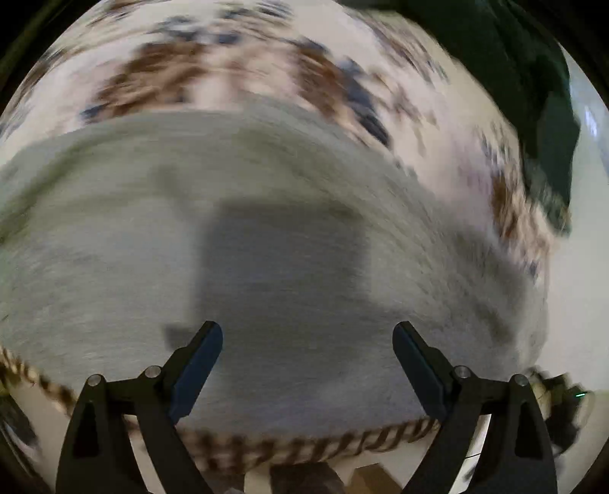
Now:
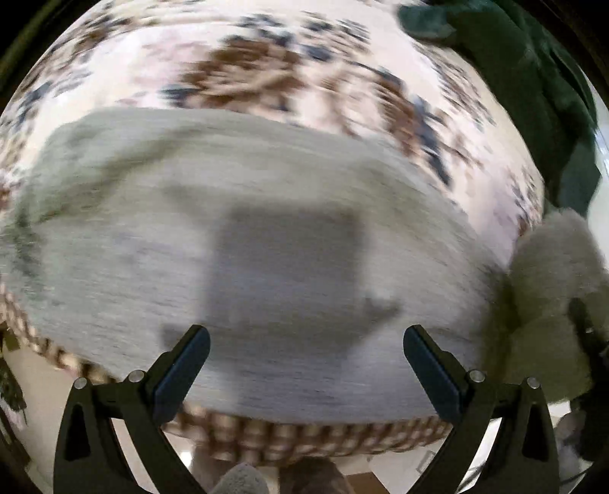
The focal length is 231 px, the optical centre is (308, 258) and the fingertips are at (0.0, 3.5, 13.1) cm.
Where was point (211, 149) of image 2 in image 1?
[100, 159]
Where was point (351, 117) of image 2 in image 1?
[258, 91]
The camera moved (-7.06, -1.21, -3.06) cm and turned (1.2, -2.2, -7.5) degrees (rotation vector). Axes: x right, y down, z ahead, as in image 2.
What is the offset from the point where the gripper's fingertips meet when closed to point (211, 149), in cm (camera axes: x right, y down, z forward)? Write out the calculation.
Match in image 1: (100, 159)
Lens distortion: too large to triangulate
Depth by eye ~ 17.2 cm
Right of the camera ~ -8.4 cm
Down from the camera ~ -9.4 cm
Offset = (right, down, depth) - fingertips = (-8.4, -9.4, 17.2) - (0.0, 3.5, 13.1) = (-8.4, -12.9, 4.1) cm
If I closed now, would that point be between the fingertips? no
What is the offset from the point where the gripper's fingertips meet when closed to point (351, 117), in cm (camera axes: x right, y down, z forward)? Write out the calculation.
Match in image 1: (258, 91)
Lens distortion: too large to triangulate
Depth by eye ~ 22.0 cm
Right of the camera ~ 4.9 cm
Down from the camera ~ -15.7 cm
Offset = (right, down, depth) - fingertips = (4.9, -15.7, 22.0) - (0.0, 3.5, 13.1) = (4.9, -19.2, 8.9) cm
If I closed now, would that point be between the fingertips? no
